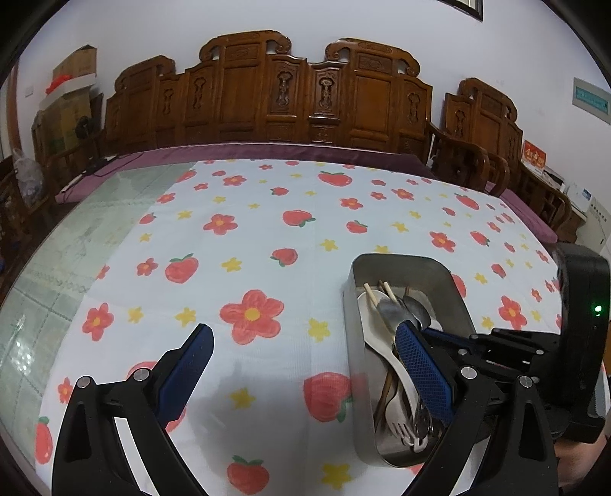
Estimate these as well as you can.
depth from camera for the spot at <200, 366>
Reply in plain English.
It's about 9.4 cm away.
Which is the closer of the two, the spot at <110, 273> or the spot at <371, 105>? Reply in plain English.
The spot at <110, 273>, I think.
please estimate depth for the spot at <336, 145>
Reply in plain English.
Somewhere near 111.9 cm.
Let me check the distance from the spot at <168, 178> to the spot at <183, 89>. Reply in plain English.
95.5 cm or so.
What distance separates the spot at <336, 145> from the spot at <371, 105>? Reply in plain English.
Straight line: 30.2 cm.
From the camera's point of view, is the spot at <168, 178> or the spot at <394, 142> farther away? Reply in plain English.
The spot at <394, 142> sits farther back.
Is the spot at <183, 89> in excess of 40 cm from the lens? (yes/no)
yes
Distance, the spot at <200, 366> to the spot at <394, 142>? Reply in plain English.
~131.1 cm
